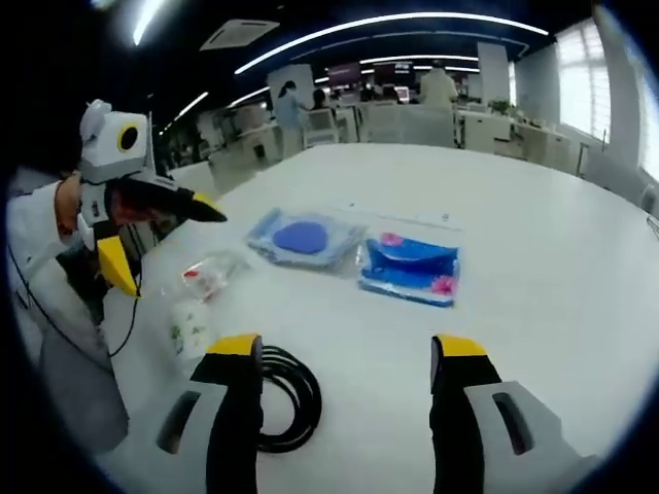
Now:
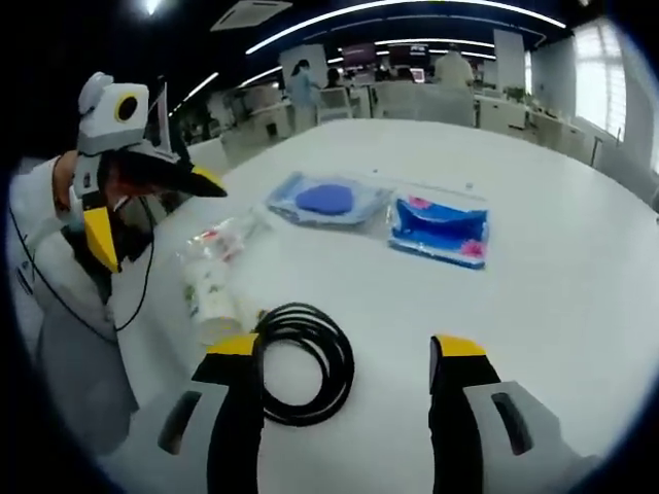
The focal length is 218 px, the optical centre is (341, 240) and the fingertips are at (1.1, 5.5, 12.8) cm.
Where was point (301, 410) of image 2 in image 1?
[276, 439]
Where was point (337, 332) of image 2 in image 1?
[306, 371]
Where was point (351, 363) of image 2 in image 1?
[319, 399]
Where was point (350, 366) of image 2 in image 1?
[317, 403]
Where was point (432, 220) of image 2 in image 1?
[402, 260]
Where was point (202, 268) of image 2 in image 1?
[185, 308]
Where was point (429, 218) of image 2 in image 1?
[399, 258]
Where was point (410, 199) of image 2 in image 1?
[382, 236]
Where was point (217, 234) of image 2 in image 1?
[198, 274]
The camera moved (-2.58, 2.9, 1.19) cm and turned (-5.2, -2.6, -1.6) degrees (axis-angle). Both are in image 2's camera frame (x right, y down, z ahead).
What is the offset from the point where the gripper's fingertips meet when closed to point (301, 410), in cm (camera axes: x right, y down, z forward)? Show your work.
Same point in image 1: (276, 439)
Lens distortion: too large to triangulate
Depth: about 13.4 cm
Right of the camera: about -3.3 cm
Down from the camera: about 13.7 cm
Offset = (right, down, depth) - fingertips = (-3.3, 13.7, 13.4) - (1.1, 5.5, 12.8) = (-4.4, 8.2, 0.6) cm
Between the fingers? no
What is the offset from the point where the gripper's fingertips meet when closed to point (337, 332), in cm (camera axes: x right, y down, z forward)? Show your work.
Same point in image 1: (306, 371)
Lens distortion: too large to triangulate
Depth: about 18.6 cm
Right of the camera: about -0.4 cm
Down from the camera: about 8.4 cm
Offset = (right, down, depth) - fingertips = (-0.4, 8.4, 18.6) - (1.1, 5.5, 12.8) = (-1.5, 2.9, 5.8) cm
Between the fingers? no
